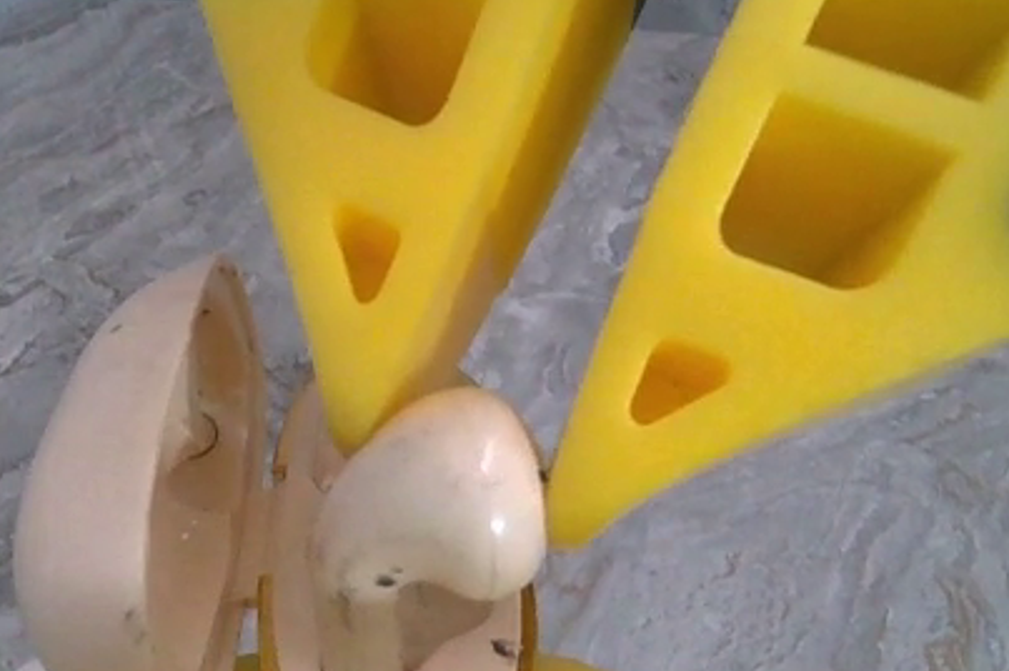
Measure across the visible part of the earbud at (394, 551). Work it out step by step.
Physical size ≈ 2.0 cm
Edge pixels: (315, 612), (531, 449)
Size in the image = √((531 − 315)² + (612 − 449)²) = 271 px
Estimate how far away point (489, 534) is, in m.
0.063
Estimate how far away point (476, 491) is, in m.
0.063
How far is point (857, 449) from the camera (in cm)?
35.3
